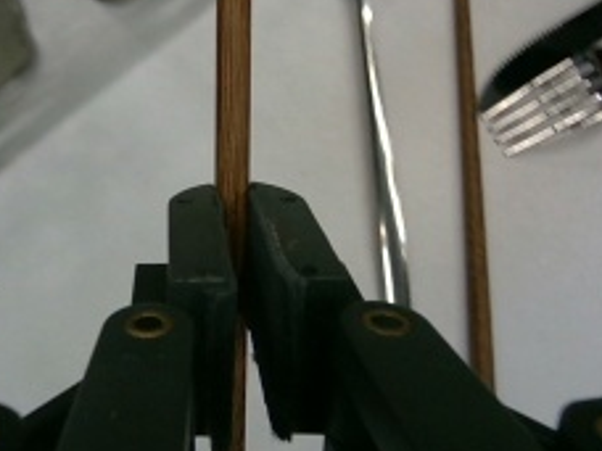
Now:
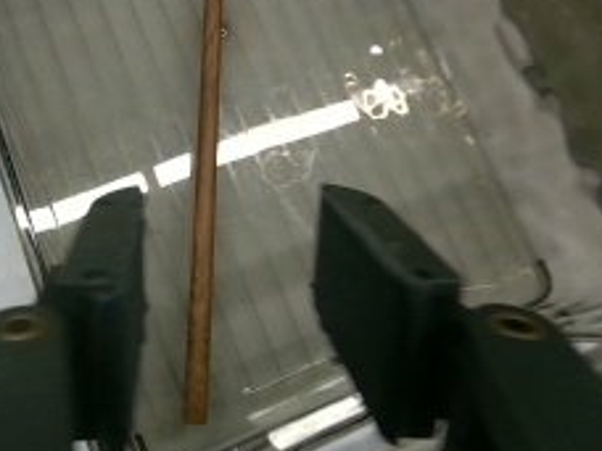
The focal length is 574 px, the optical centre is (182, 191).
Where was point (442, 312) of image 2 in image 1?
on the gripper
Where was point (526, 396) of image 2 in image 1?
on the gripper
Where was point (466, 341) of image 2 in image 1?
on the gripper
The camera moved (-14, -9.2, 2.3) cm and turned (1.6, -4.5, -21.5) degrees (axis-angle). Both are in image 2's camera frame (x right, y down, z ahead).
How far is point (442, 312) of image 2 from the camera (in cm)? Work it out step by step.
In image 1: it moves with the camera, so can't triangulate
Estimated depth ≈ 7.6 cm
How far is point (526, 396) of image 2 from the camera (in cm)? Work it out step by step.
In image 1: it moves with the camera, so can't triangulate
Estimated depth ≈ 5.8 cm
